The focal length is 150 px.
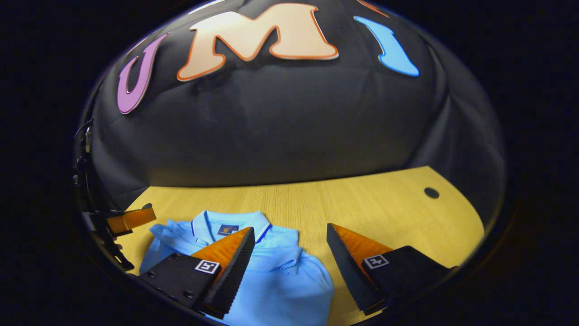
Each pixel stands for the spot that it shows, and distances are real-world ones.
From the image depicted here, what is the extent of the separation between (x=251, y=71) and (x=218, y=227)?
350 mm

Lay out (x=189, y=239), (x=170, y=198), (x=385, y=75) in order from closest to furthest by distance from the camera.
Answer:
(x=189, y=239), (x=385, y=75), (x=170, y=198)

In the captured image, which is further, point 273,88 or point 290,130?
point 290,130

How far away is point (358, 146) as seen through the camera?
0.324 m

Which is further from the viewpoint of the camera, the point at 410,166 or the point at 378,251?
the point at 410,166

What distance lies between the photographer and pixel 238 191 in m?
0.341

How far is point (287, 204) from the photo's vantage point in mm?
290

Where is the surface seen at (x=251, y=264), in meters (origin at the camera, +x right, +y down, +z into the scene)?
(-0.056, 0.161, 0.158)

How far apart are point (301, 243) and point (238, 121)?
0.282 metres

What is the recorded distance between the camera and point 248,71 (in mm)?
214

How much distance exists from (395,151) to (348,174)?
0.176m

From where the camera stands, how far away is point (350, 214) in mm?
243

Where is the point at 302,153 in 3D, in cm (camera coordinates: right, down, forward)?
(2.8, -3.4, 32.3)

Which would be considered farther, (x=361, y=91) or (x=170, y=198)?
(x=170, y=198)

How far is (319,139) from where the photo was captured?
1.006 feet

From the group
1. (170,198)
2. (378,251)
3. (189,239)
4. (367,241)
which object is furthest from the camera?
(170,198)

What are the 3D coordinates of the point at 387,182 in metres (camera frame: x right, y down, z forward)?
(0.251, 0.047, 0.311)

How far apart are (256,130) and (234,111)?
65 millimetres

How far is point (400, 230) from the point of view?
0.582 feet

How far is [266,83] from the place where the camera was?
23.3 centimetres

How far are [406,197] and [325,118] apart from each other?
27.9 centimetres

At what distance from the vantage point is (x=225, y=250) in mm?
88

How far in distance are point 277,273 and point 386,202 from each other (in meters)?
0.259
